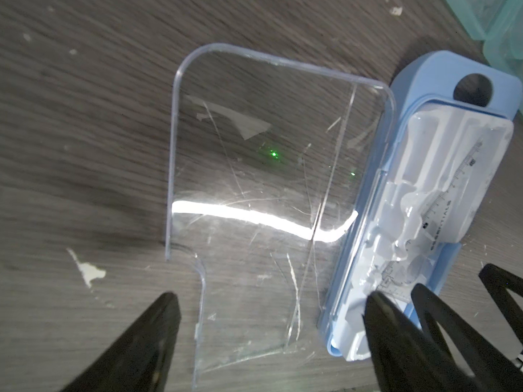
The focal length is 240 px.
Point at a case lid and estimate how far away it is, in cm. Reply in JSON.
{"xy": [281, 127], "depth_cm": 11.4}
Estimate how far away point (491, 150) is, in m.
0.151
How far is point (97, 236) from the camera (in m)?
0.100
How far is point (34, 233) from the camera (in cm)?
9.1
